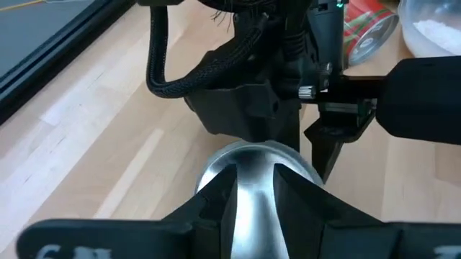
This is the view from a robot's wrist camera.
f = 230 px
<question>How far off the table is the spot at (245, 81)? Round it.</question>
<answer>Roughly 6 inches</answer>
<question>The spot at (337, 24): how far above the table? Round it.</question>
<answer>Roughly 5 inches</answer>
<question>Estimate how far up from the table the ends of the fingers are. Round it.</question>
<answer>Roughly 4 inches</answer>
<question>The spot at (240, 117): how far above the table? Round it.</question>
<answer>Roughly 5 inches</answer>
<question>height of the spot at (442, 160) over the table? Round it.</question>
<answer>Roughly 0 inches</answer>
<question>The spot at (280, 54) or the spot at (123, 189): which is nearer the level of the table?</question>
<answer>The spot at (123, 189)</answer>
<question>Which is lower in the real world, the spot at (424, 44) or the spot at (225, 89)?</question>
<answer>The spot at (424, 44)</answer>
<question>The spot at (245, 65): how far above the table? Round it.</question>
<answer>Roughly 5 inches</answer>
